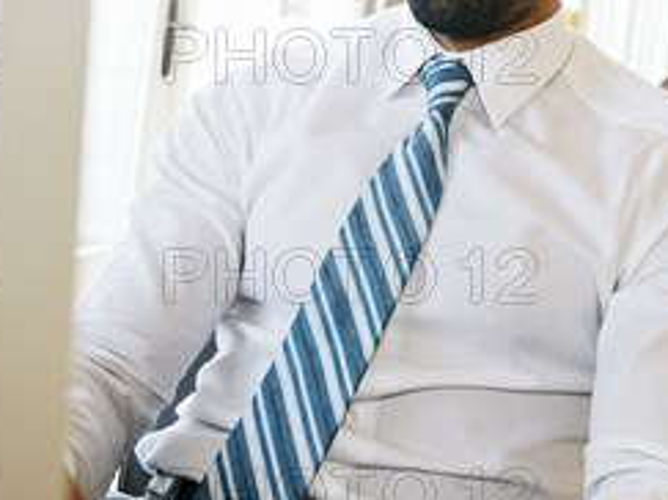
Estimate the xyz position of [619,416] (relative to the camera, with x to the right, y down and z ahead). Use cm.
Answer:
(23, 13, 112)

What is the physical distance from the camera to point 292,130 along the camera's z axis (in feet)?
4.39

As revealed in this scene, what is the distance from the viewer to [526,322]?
4.00 ft

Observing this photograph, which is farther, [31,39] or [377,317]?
[377,317]

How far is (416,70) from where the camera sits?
134 centimetres

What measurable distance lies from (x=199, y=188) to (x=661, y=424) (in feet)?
1.71

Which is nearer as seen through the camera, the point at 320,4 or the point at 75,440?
the point at 75,440

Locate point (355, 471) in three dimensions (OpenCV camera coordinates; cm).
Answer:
(2, 19, 124)

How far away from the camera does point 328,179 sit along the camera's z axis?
1314mm

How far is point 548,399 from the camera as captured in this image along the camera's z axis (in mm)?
1242

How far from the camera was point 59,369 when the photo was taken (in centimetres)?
34

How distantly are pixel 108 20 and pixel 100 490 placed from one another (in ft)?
6.19

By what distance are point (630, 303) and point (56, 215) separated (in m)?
0.90

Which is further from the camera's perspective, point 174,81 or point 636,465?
point 174,81

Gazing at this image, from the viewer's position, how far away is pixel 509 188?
126 centimetres

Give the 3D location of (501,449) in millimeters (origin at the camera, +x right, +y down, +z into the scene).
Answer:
(148, 174, 1226)

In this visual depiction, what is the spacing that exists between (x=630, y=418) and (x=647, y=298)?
0.11 m

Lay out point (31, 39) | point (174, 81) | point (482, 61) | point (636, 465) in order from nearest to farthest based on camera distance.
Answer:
point (31, 39) < point (636, 465) < point (482, 61) < point (174, 81)

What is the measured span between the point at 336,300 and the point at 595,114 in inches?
12.3

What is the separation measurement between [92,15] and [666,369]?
858mm

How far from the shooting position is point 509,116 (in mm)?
1288

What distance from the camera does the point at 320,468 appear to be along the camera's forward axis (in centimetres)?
121

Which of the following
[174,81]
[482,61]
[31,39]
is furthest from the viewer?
[174,81]
